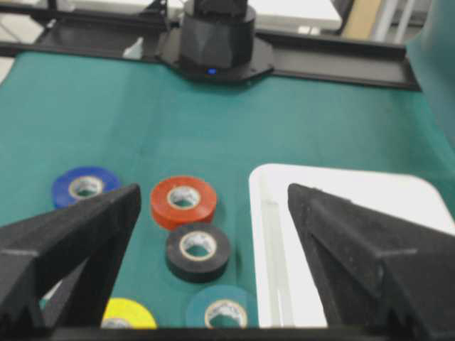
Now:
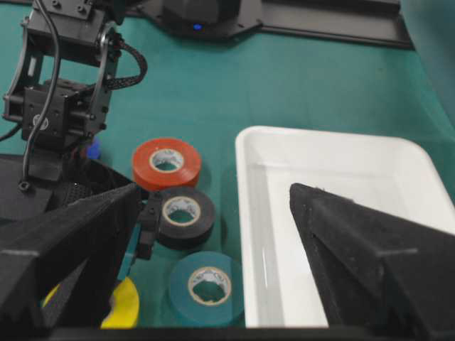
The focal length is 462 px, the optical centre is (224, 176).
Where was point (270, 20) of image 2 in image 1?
[281, 65]
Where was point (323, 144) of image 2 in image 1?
[335, 181]
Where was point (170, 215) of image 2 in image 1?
[187, 250]
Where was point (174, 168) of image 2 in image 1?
[191, 204]
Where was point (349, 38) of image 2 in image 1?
[357, 81]
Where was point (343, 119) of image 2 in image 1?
[354, 158]
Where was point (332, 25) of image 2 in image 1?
[341, 69]
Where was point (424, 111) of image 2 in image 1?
[433, 149]
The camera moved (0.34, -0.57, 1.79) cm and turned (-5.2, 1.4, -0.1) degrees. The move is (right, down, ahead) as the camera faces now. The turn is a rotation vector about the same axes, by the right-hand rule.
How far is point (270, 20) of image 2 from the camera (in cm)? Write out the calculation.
In image 1: (281, 65)
Lens distortion: small
Without the rotation = (281, 65) rotated by (5.2, -1.4, 0.1) degrees = (271, 20)
Parallax in x = 271 − 270 = 1 px, too small to triangulate
Estimated depth ≈ 71.6 cm
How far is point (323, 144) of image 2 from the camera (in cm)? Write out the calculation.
In image 1: (335, 181)
Lens distortion: small
Without the rotation = (335, 181) rotated by (5.2, -1.4, 0.1) degrees = (323, 139)
Parallax in y = 139 − 144 = -5 px, too small to triangulate
Estimated depth ≈ 50.7 cm
